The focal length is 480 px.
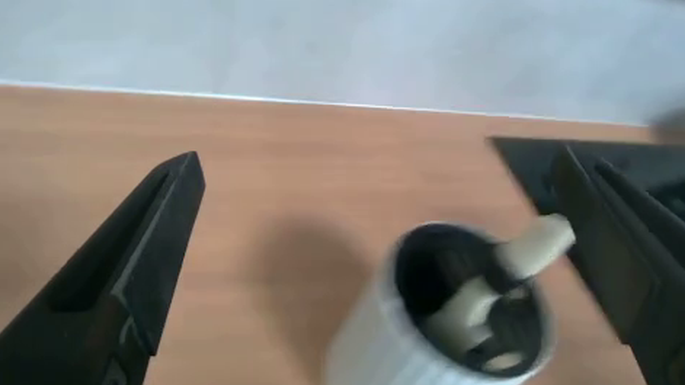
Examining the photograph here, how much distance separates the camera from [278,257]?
56.9 cm

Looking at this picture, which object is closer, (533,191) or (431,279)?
(431,279)

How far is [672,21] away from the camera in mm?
911

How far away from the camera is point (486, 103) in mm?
951

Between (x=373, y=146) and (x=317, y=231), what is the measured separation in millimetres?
212

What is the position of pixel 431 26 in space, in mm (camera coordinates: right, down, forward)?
(145, -272, 765)

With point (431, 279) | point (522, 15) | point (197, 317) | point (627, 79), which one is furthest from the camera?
point (627, 79)

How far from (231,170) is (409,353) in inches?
14.82

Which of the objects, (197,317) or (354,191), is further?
(354,191)

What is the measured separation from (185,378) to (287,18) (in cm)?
50.0

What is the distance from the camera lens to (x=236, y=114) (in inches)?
27.99

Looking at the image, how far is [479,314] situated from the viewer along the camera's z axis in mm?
364

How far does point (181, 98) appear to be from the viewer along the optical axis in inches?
27.48

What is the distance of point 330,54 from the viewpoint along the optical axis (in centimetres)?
75.7

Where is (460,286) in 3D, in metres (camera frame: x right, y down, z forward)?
(0.096, 0.077, 0.383)

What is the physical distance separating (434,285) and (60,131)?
49.2cm

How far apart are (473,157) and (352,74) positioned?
261mm

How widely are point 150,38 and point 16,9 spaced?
0.159m

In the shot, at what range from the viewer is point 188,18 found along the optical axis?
0.648m

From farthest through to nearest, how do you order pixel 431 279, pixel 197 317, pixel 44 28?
pixel 44 28 → pixel 197 317 → pixel 431 279

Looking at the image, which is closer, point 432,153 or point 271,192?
point 271,192

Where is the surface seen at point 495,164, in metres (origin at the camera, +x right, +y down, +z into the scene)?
(0.276, -0.050, 0.847)

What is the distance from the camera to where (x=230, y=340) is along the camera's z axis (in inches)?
19.16
